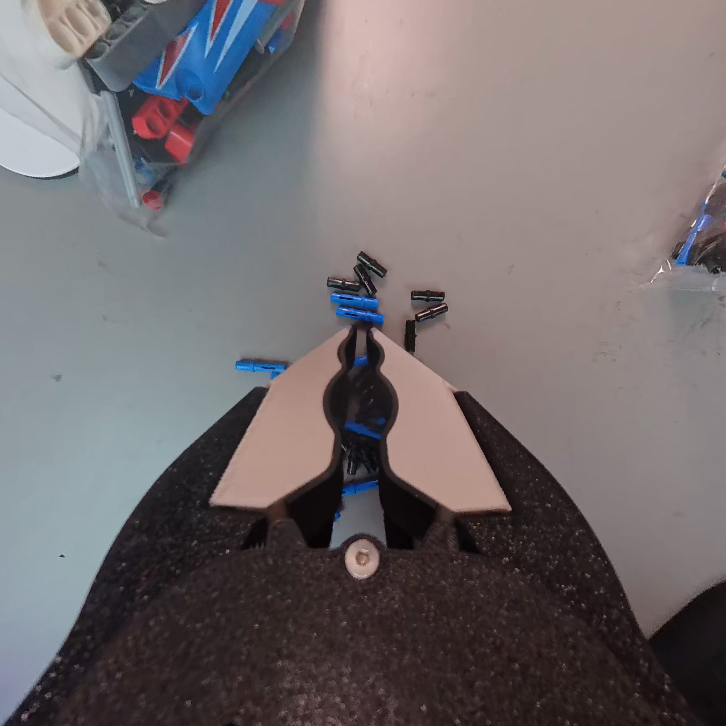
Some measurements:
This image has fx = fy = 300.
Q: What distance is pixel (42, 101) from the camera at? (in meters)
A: 0.085 meters
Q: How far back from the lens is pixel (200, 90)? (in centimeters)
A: 11.1 centimeters
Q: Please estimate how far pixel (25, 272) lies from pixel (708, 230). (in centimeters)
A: 32.6 centimeters
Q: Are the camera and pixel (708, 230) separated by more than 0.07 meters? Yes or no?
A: Yes
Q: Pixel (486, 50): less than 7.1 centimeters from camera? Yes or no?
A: No
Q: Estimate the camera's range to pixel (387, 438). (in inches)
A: 3.1 inches
